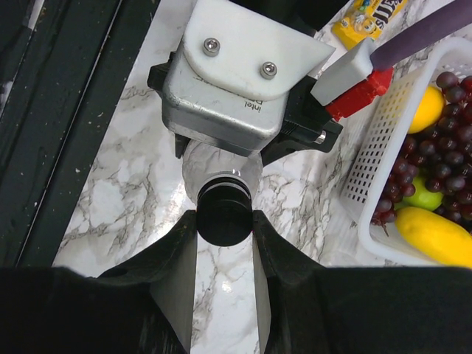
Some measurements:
Prompt: To look directly at the basket near (451,55), should a person sharing the camera's viewpoint turn left or right?
A: right
B: left
Response: A

Prompt: If you trim the photo inward from its right edge, which gets cut off first, the bottle near (222,178) or the yellow packet near (366,18)?
A: the yellow packet
B: the bottle
Response: A

Prompt: Using pixel coordinates with the origin at the top-left corner, does the black cap near (223,208) have a larger x value than the yellow packet near (366,18)?
A: no
B: yes
Response: A

Prompt: If a depth image from this camera shows near things brighter, would the yellow packet near (366,18) appear brighter than the black cap near (223,208)?
A: yes
B: no
Response: B

